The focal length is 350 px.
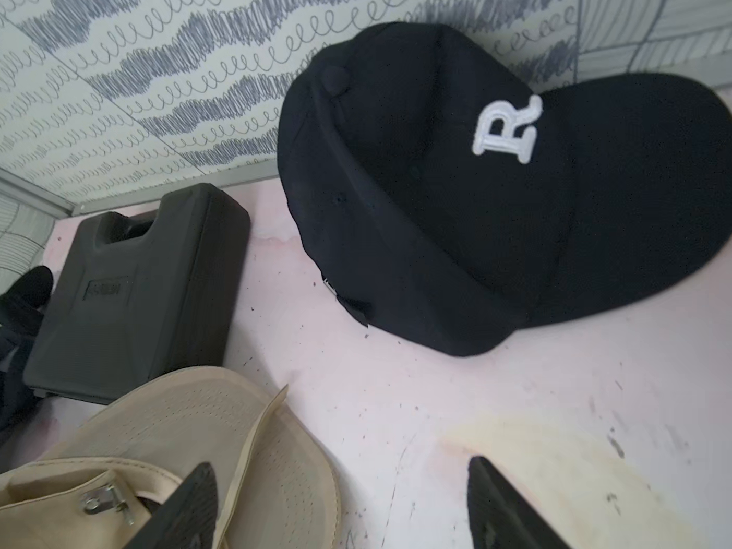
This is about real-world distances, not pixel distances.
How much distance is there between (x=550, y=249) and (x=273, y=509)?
0.22 m

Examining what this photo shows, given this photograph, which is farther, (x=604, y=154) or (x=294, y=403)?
(x=294, y=403)

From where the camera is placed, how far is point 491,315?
0.20 m

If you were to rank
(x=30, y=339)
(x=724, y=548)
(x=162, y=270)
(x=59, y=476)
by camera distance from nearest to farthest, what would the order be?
(x=724, y=548), (x=59, y=476), (x=162, y=270), (x=30, y=339)

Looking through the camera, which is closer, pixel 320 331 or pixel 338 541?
pixel 338 541

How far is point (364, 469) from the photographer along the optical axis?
228 millimetres

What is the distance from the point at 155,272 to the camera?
0.29m

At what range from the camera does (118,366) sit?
0.27 metres

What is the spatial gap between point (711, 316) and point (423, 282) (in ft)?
0.46

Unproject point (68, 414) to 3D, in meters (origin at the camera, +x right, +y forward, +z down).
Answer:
(-0.355, 0.385, 0.155)

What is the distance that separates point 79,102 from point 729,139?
1.756ft

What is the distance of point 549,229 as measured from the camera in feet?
0.69

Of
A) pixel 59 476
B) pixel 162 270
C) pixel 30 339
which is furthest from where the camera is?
pixel 30 339

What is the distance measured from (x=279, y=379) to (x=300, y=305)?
0.194 ft

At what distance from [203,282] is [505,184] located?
0.786 feet

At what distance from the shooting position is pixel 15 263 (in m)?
0.57

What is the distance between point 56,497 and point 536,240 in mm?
314

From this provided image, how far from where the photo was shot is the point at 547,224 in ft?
0.69

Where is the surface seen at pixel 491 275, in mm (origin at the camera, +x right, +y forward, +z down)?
(70, 207, 0)

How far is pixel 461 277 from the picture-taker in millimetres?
187

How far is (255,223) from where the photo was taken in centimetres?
35.3

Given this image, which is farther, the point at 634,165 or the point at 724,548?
the point at 634,165

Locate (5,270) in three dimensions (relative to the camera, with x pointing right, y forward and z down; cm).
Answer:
(-62.9, 55.7, -0.7)
